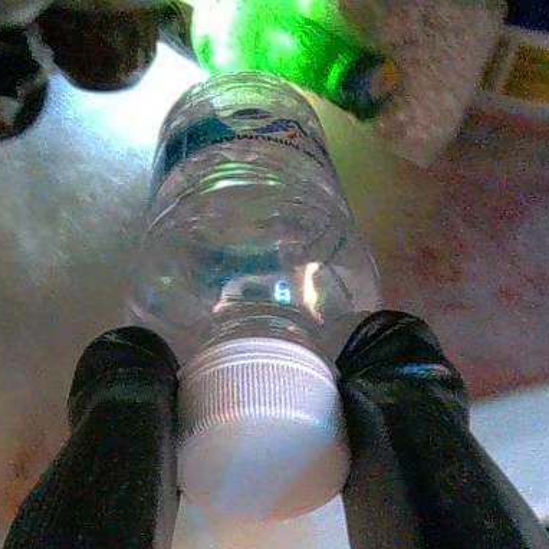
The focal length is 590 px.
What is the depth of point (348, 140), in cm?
29.0
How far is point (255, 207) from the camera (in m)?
0.133
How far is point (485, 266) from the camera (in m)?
0.218
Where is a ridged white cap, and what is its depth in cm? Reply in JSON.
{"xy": [262, 446], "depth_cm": 8.4}
